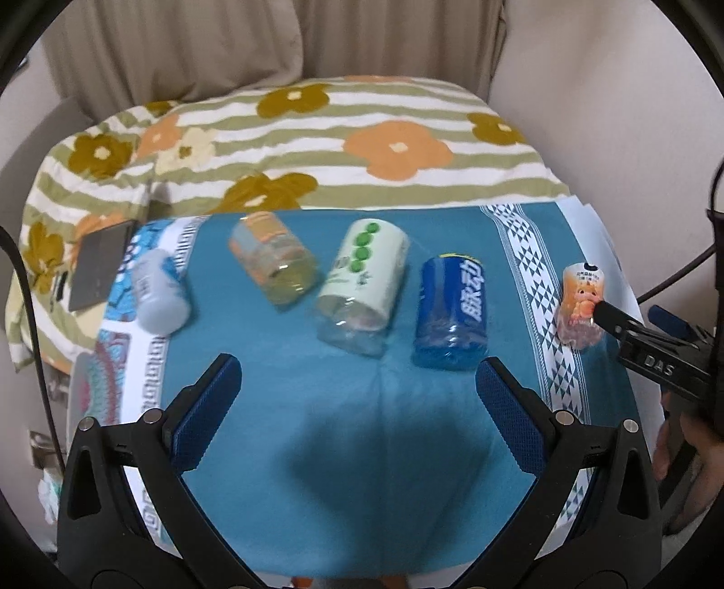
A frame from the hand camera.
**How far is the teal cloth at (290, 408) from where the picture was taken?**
Around 9 in.

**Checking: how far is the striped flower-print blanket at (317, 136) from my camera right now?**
I'd say 28 in.

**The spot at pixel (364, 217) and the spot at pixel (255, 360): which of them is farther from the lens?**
The spot at pixel (364, 217).

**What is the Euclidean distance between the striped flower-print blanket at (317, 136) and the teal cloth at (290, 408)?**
About 28 in apart.

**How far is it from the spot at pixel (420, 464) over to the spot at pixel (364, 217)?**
~11 in

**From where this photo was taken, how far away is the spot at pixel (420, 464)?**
Approximately 8 in.

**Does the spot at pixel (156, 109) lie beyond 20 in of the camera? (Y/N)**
Y

